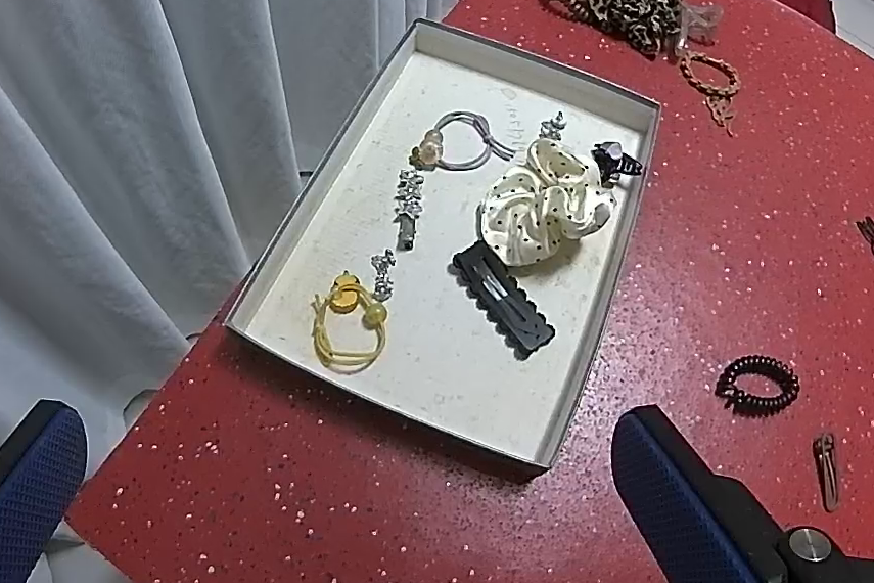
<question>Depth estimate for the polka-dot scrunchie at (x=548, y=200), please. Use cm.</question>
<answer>37.7</answer>
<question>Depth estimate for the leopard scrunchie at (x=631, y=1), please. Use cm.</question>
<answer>49.0</answer>
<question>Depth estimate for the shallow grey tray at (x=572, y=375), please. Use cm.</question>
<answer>36.2</answer>
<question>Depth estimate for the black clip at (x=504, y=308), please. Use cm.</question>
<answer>38.1</answer>
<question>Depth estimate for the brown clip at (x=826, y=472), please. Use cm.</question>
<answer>30.9</answer>
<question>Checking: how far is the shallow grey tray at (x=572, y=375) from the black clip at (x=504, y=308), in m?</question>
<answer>0.061</answer>
